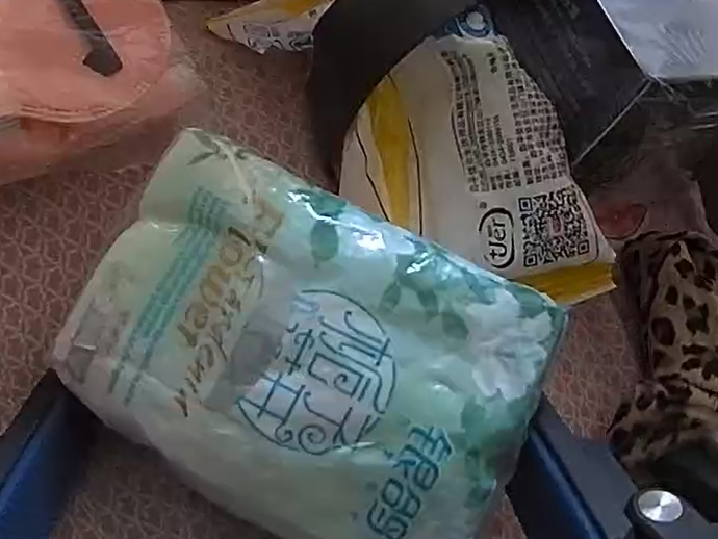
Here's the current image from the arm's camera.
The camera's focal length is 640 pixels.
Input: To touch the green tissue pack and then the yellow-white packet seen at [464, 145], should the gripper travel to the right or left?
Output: right
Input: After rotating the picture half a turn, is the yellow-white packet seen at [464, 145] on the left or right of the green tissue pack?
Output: left
